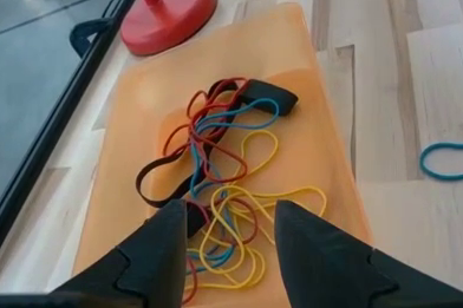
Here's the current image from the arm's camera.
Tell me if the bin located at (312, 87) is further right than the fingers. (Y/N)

Y

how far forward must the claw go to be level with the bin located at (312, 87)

about 25.2 cm

